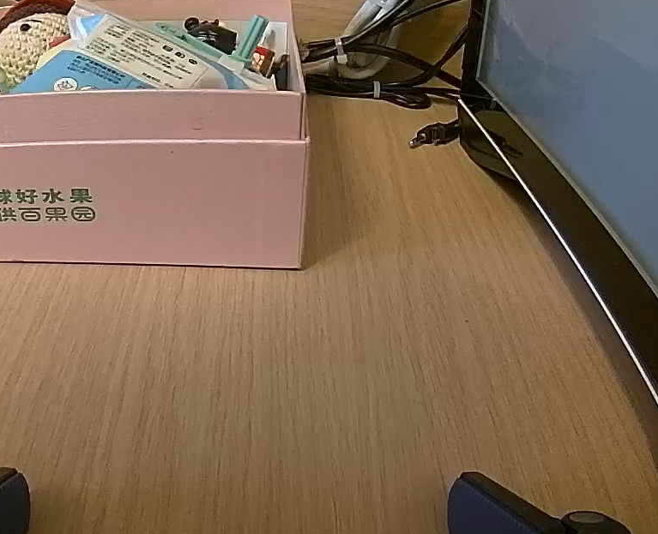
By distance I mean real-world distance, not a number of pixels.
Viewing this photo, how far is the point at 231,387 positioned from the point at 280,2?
24.5 cm

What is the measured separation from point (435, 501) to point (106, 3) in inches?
12.49

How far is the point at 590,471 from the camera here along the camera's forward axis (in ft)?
0.57

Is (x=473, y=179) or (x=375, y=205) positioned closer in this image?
(x=375, y=205)

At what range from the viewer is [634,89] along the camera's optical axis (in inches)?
7.80

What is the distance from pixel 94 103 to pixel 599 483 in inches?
7.76

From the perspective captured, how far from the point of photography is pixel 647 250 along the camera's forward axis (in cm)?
19.0

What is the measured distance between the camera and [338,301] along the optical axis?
230mm

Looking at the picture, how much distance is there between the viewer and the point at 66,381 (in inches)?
7.22

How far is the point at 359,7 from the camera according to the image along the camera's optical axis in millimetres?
415

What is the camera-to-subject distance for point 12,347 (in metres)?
0.19

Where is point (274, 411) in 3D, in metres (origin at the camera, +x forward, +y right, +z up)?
(0.183, -0.015, -0.042)

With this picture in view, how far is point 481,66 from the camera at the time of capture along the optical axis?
347mm

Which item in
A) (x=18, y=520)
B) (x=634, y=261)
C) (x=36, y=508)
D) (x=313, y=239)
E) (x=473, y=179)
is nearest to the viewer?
(x=18, y=520)

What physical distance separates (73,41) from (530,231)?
0.711 ft

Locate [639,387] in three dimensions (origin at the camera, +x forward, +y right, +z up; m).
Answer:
(0.208, 0.111, -0.039)

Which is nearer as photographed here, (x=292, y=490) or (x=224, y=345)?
(x=292, y=490)

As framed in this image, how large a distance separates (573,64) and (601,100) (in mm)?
29

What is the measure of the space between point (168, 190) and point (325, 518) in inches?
4.88

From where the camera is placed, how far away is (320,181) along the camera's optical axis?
31.2cm

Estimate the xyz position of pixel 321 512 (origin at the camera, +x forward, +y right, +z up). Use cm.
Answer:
(15.6, -0.1, -6.2)

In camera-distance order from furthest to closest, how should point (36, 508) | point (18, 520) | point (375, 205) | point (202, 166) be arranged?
point (375, 205)
point (202, 166)
point (36, 508)
point (18, 520)

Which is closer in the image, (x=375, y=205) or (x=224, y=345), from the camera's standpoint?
(x=224, y=345)
